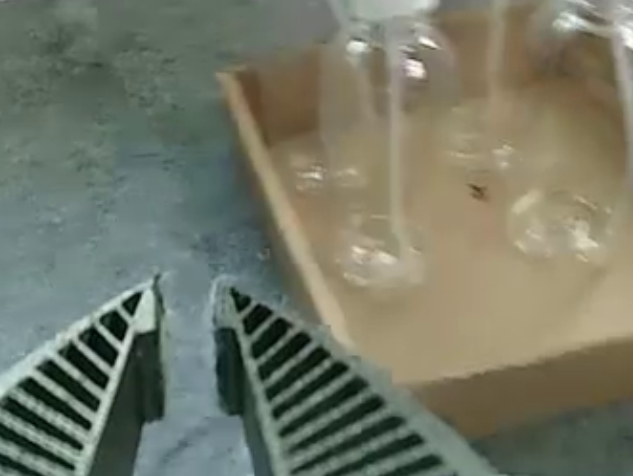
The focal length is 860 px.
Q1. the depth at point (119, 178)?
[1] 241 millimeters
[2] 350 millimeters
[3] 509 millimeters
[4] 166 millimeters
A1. [2] 350 millimeters

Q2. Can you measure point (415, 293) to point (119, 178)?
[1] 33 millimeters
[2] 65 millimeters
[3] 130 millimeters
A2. [3] 130 millimeters

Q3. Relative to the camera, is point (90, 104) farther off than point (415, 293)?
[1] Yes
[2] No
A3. [1] Yes

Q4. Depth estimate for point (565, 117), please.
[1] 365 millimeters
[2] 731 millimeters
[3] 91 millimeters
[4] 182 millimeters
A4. [1] 365 millimeters

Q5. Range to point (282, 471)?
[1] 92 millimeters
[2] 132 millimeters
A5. [1] 92 millimeters

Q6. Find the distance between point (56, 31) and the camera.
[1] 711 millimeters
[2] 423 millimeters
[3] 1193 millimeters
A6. [2] 423 millimeters

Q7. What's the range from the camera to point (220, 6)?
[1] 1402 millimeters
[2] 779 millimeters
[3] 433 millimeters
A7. [3] 433 millimeters

